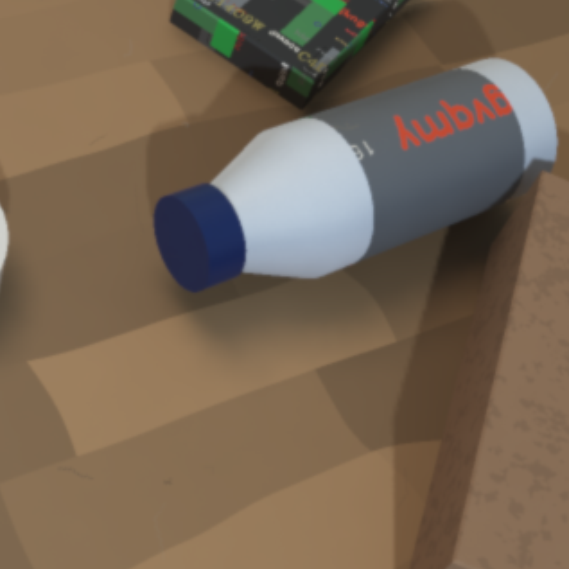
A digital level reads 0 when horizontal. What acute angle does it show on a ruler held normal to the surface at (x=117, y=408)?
about 90 degrees
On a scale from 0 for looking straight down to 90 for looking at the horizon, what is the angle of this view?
about 39 degrees
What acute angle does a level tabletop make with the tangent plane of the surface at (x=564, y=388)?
about 0 degrees
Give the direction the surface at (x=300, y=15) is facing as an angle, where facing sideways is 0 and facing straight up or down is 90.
about 90 degrees
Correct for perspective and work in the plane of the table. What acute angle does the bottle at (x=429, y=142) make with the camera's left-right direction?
about 34 degrees
